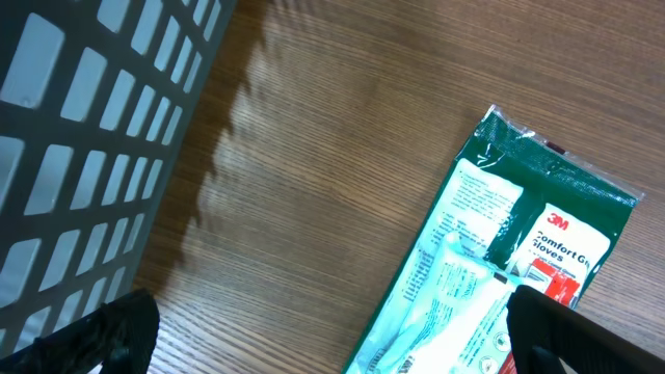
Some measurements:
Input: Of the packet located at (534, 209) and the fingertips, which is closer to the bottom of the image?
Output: The fingertips.
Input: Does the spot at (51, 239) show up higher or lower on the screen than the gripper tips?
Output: Higher.
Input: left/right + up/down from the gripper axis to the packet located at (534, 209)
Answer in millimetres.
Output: 152 millimetres to the right and 53 millimetres down.
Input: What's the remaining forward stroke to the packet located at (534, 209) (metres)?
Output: Approx. 0.149 metres.
